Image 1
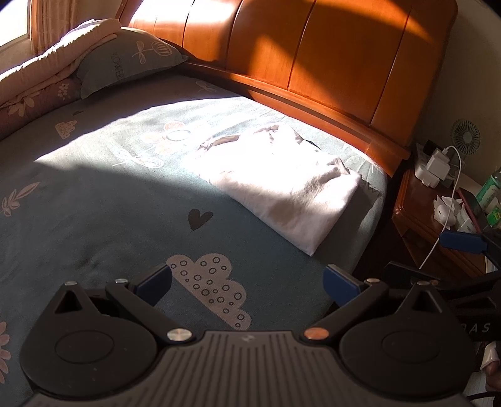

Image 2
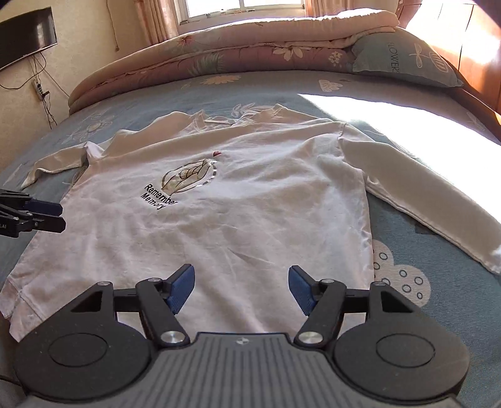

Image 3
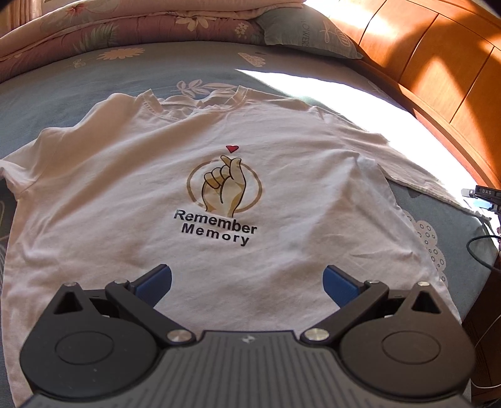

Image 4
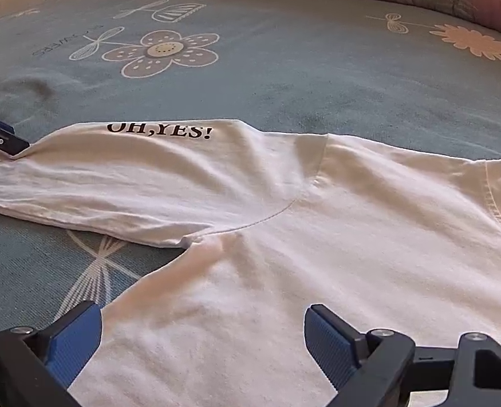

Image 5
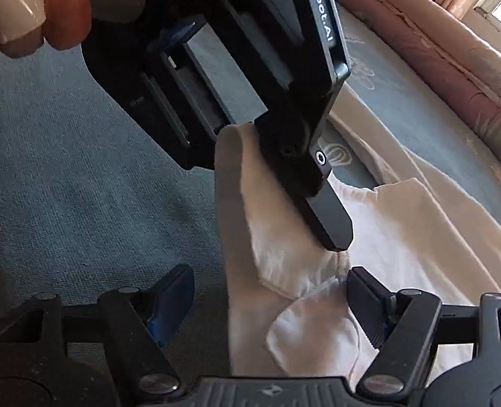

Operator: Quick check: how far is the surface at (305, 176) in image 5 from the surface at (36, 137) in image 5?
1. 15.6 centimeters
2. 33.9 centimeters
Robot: 1
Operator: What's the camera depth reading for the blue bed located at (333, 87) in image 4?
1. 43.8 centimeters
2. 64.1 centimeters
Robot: 1
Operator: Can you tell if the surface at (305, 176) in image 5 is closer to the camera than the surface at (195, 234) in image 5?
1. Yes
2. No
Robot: 1
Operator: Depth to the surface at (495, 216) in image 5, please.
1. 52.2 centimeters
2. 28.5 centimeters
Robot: 1
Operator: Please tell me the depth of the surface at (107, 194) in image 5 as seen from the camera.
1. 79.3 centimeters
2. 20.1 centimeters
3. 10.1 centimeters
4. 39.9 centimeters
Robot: 2
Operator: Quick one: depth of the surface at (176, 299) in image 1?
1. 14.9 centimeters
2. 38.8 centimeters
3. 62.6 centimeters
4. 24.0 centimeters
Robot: 4
